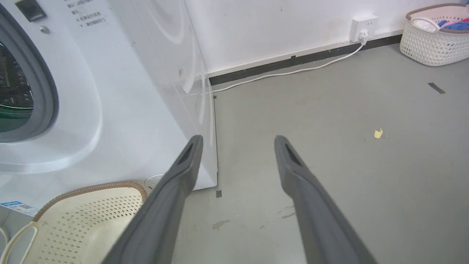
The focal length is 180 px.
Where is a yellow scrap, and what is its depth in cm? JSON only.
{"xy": [378, 133], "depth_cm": 53.5}
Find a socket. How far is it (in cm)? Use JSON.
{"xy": [362, 24], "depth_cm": 71.1}
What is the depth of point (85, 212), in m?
0.46
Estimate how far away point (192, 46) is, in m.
0.56
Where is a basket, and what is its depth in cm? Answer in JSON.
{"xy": [121, 198], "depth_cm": 43.9}
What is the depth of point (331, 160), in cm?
51.0
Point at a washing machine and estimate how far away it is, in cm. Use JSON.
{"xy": [110, 92], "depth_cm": 24.8}
